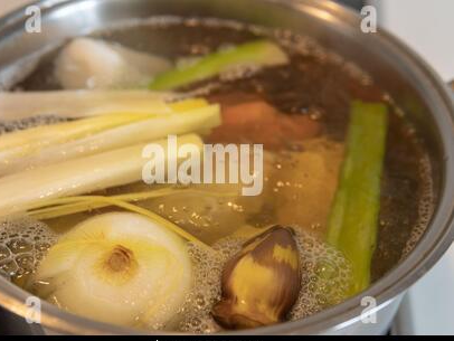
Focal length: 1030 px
Please give distance of the peeled onion half at pixel x=119, y=271 from the submerged vegetable at pixel x=97, y=140. Tell me briefly. Answer: Around 10.1 cm.
How far away does the peeled onion half sit from the point where this was shot? Tell me briefly. Answer: Roughly 47.4 cm.
How much distance separates the camera from the submerged vegetable at pixel x=97, y=140? Tell me briefly. Answer: I'd say 55.1 cm.
Work out how far point x=77, y=291 is from the camera's viewpoint. Tell me briefly. Answer: I'd estimate 47.4 cm.
Tell me the distance from the camera to point x=81, y=263. Tell me briefly. Answer: Estimated at 48.1 cm.
What's the distance to point x=253, y=179 from the camera position? Tell me briefly. Answer: It's 53.8 cm away.
Can you tell how far point x=303, y=157 is from the camera? Tell me briefly. Answer: 56.0 cm, roughly.
